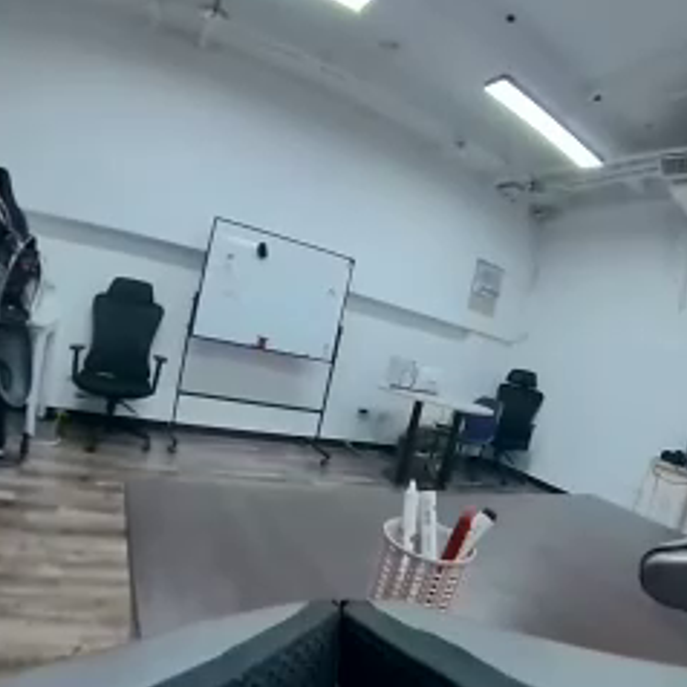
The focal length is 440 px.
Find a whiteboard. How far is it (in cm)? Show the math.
Position in the image: (269, 295)
Edges: (202, 276), (341, 305)
Apparent size = √((341 - 202)² + (305 - 276)²) = 142 px
Physical size ≈ 114.9 cm
Depth = focal length · physical size / apparent size = 440 · 114.9 / 142 = 356.0 cm
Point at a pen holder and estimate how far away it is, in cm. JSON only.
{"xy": [405, 575], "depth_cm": 34.7}
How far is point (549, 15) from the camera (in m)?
2.21
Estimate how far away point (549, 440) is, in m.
4.34
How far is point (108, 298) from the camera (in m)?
2.92
